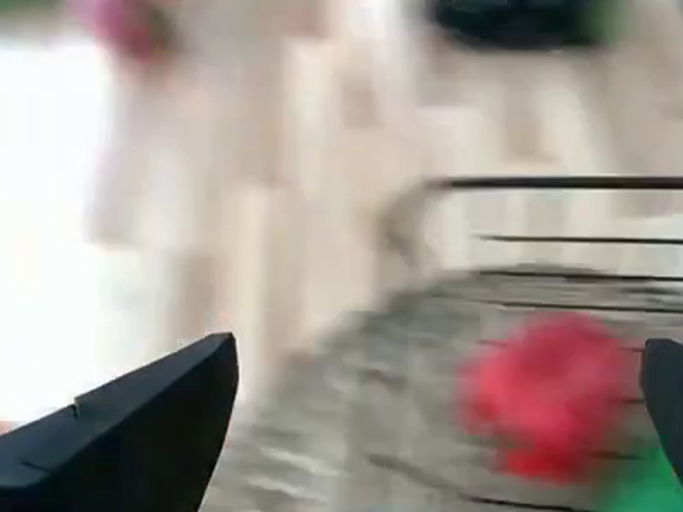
Prompt: From this vantage point, how far off is the surface at x=663, y=234, in inches?
Response: 12.7

Prompt: Estimate the camera's range to the surface at x=413, y=21. I need it in inches.
Response: 18.4

Prompt: Taking depth into account, what's the distance between the surface at x=24, y=232 and the surface at x=663, y=234, in inches?
Response: 18.4

Prompt: Give the 3D distance separating the surface at x=47, y=292 and the surface at x=147, y=55. I need it in inches.
Response: 9.3

Prompt: Work out whether the surface at x=24, y=232 or the surface at x=458, y=249 is the more distant one.
Response: surface at x=24, y=232

